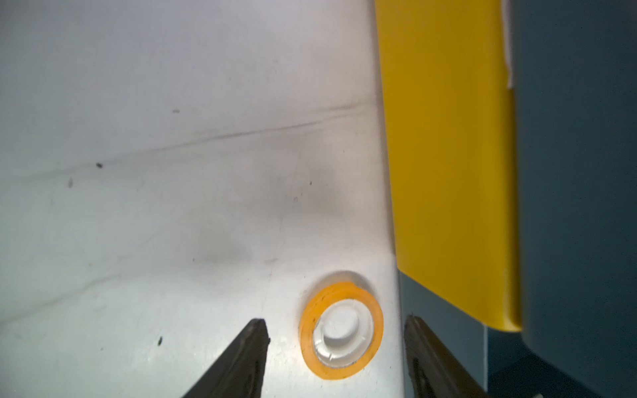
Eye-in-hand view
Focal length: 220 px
the orange-yellow tape roll near column 343, row 291 side relative to gripper (left/right) = Right
the orange tape roll near column 341, row 318 axial distance ahead of gripper = 3.3cm
depth reading for the orange-yellow tape roll near column 343, row 291 = 13.5cm
the orange tape roll near column 341, row 318 horizontal offset from tool tip = Right by 0.9cm
